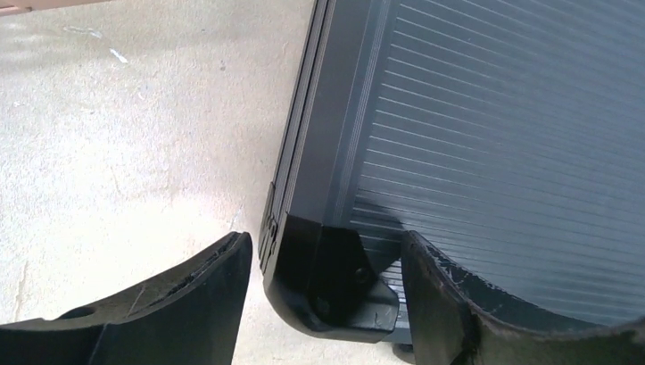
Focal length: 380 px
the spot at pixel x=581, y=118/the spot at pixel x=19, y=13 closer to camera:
The spot at pixel x=581, y=118
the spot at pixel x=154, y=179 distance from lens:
22.1 centimetres
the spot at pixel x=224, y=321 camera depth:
11.0 centimetres
